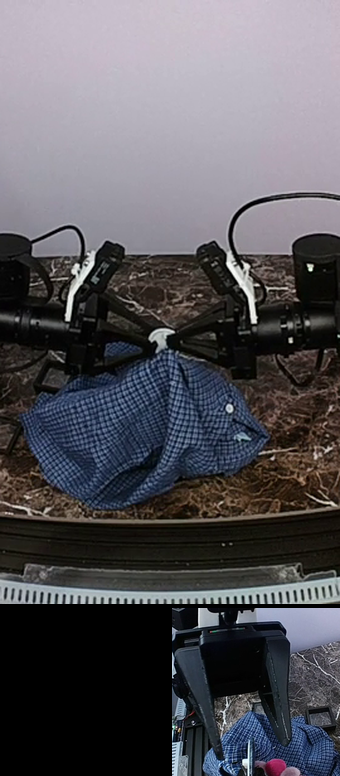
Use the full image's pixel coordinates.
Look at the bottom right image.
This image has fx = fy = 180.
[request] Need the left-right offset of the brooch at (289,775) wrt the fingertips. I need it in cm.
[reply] Roughly 3.2cm to the right.
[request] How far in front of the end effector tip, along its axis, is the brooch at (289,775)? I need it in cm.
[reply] The brooch at (289,775): 2.7cm.
